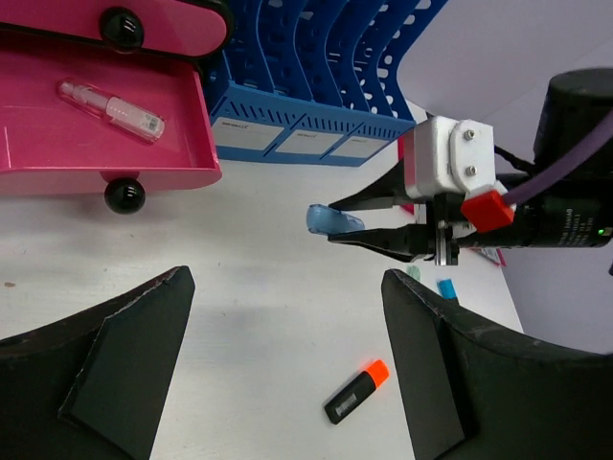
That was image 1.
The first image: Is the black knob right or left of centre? left
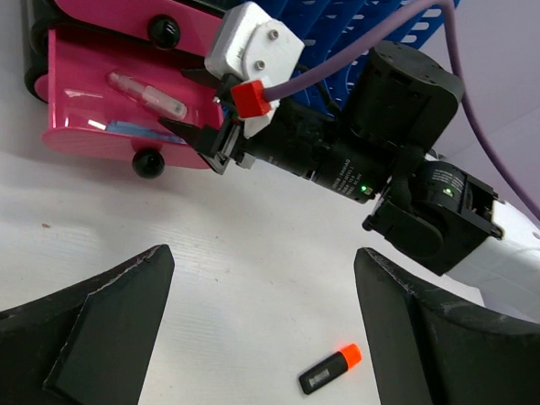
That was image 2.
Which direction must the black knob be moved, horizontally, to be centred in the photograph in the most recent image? right
